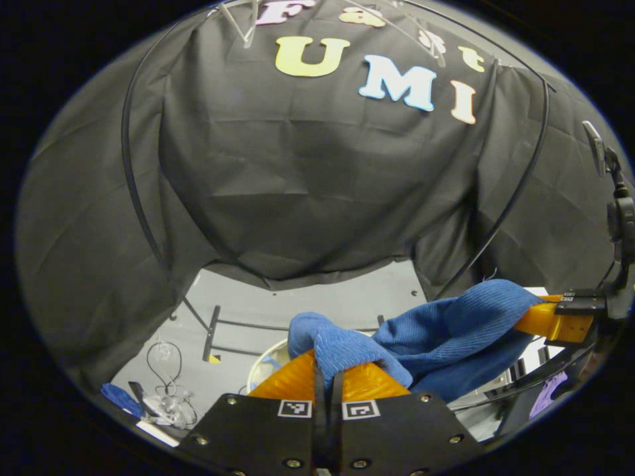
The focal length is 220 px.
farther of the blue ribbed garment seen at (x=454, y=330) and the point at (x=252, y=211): The point at (x=252, y=211)
